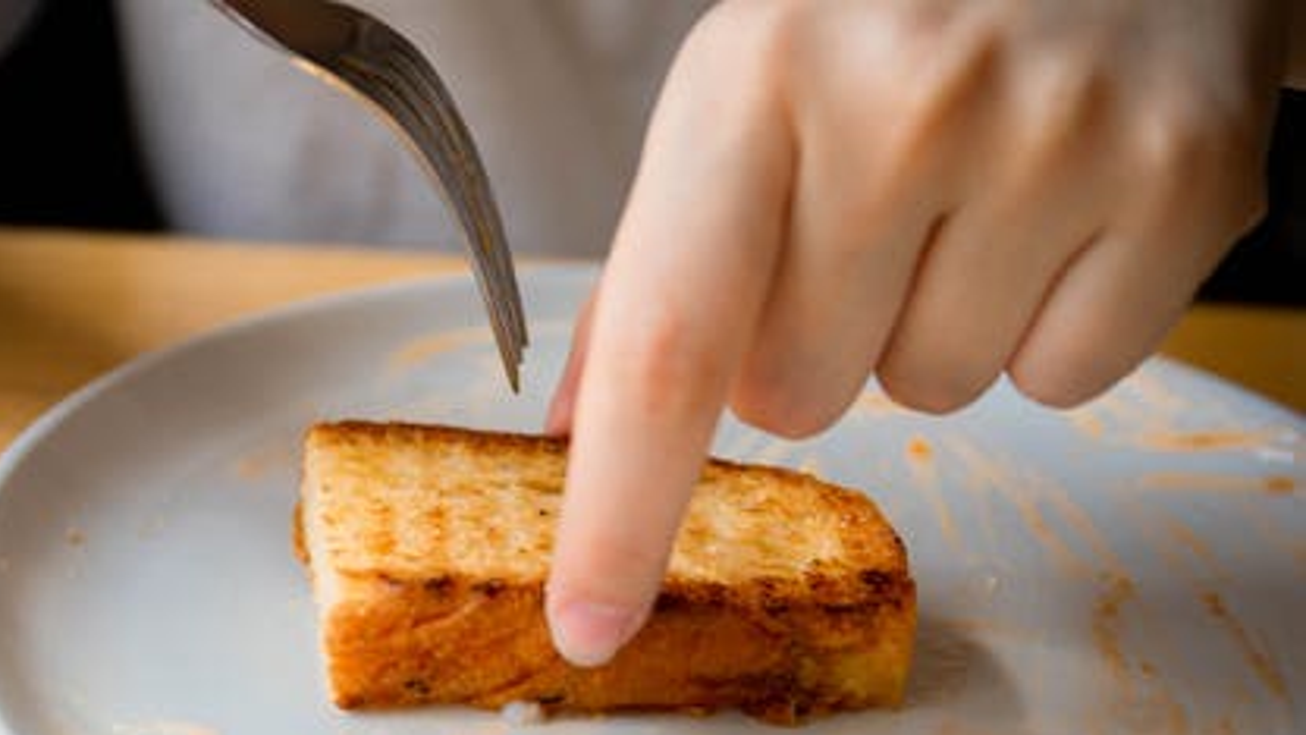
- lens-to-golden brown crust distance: 39 cm
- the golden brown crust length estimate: 9 cm
